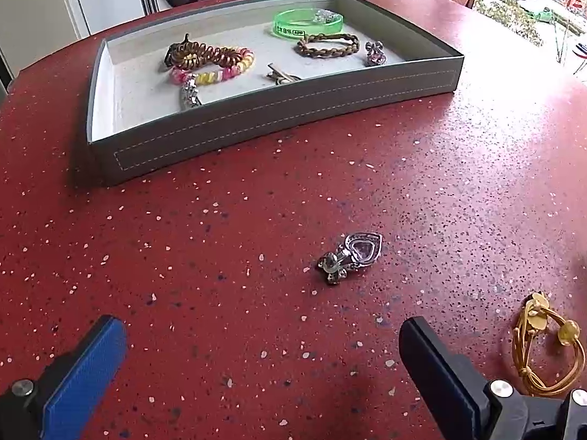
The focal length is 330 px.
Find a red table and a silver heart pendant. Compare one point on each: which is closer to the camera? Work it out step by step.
Red table: pixel (444, 179), depth ≈ 18.0 cm
Silver heart pendant: pixel (349, 257), depth ≈ 14.8 cm
Depths: 14.8 < 18.0
Closer to the camera: silver heart pendant
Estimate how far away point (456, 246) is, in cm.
15.3
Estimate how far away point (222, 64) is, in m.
0.253
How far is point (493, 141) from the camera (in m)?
0.199
